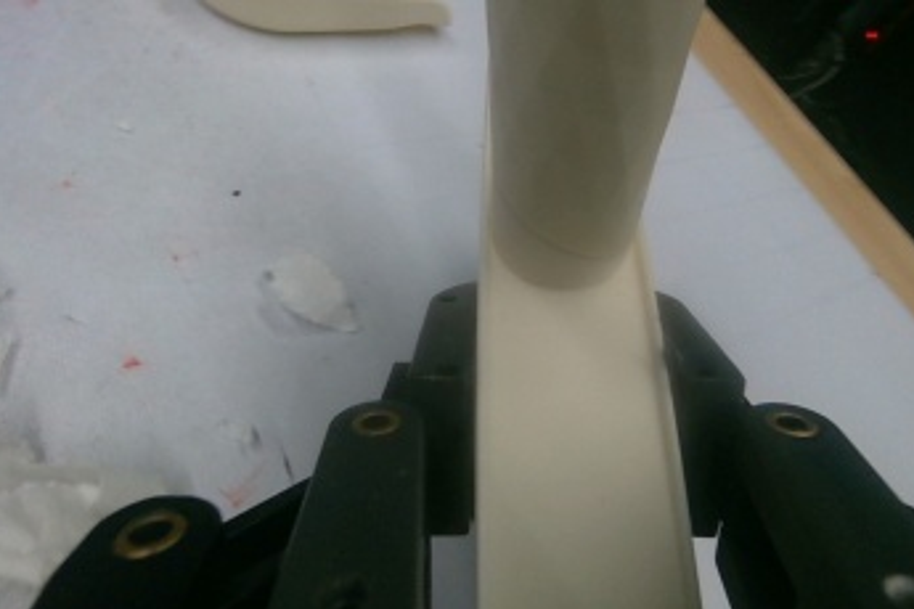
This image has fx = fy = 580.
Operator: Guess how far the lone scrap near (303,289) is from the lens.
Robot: 172 mm
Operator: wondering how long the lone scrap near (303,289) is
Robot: 29 mm
